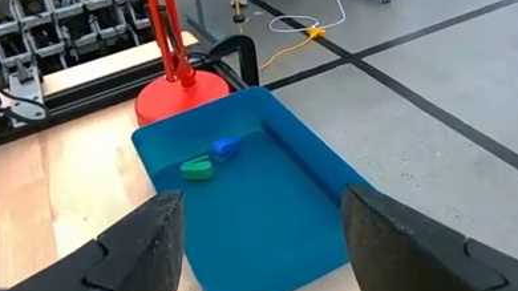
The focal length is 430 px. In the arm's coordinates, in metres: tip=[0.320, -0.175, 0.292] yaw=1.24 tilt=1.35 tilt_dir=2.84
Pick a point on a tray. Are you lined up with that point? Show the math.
Tray: at (264, 243)
Spot straight below the gripper: below the picture
Gap right in the picture: about -0.003 m
Gap up in the picture: about 0.230 m
Picture right, in the arm's axes = (cos(yaw), sin(yaw)) = (cos(1.24), sin(1.24)) = (0.325, 0.946)
Picture up, in the arm's axes = (-sin(yaw), cos(yaw)) = (-0.946, 0.325)
Move = gap right * picture right + gap up * picture up = -0.003 * (0.325, 0.946) + 0.230 * (-0.946, 0.325) = (-0.219, 0.072) m
New position = tip + move = (0.320, -0.175) + (-0.219, 0.072) = (0.101, -0.103) m
Distance to move = sqrt((-0.219)^2 + 0.072^2) = 0.231 m
Lined up (within 0.02 m)? 0.231 >= 0.02, so no
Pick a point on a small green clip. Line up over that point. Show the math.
Small green clip: at (197, 169)
Spot straight below the gripper: below the picture
Gap right in the picture: about -0.075 m
Gap up in the picture: about 0.337 m
Picture right, in the arm's axes = (cos(yaw), sin(yaw)) = (cos(1.24), sin(1.24)) = (0.325, 0.946)
Picture up, in the arm's axes = (-sin(yaw), cos(yaw)) = (-0.946, 0.325)
Move = gap right * picture right + gap up * picture up = -0.075 * (0.325, 0.946) + 0.337 * (-0.946, 0.325) = (-0.343, 0.039) m
New position = tip + move = (0.320, -0.175) + (-0.343, 0.039) = (-0.023, -0.136) m
Distance to move = sqrt((-0.343)^2 + 0.039^2) = 0.345 m
Lined up before moving (within 0.02 m)? 0.345 >= 0.02, so no
